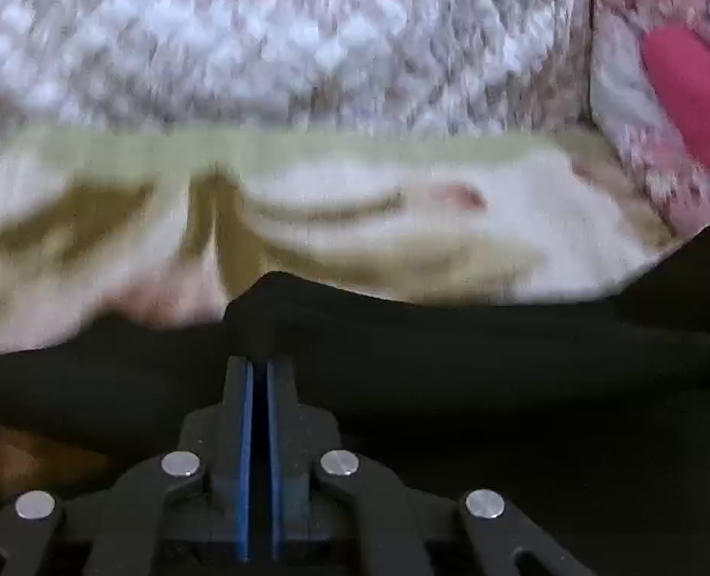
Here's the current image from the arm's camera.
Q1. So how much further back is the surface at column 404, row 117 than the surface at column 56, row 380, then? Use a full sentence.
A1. Subtracting the depth of the surface at column 56, row 380 from that of the surface at column 404, row 117 gives 13.6 inches.

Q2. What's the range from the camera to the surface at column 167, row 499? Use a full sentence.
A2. The surface at column 167, row 499 appears at a camera distance of 2.7 inches.

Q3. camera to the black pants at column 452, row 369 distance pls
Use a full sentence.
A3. The black pants at column 452, row 369 is at a depth of 5.8 inches.

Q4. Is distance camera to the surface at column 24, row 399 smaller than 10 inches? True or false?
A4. True.

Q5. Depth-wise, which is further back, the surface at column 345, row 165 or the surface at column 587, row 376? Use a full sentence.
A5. Comparing the surface at column 587, row 376 and the surface at column 345, row 165, the more distant object is the surface at column 345, row 165.

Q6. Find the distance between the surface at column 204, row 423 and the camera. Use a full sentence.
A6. The estimated depth of the surface at column 204, row 423 from the camera is 3.6 inches.

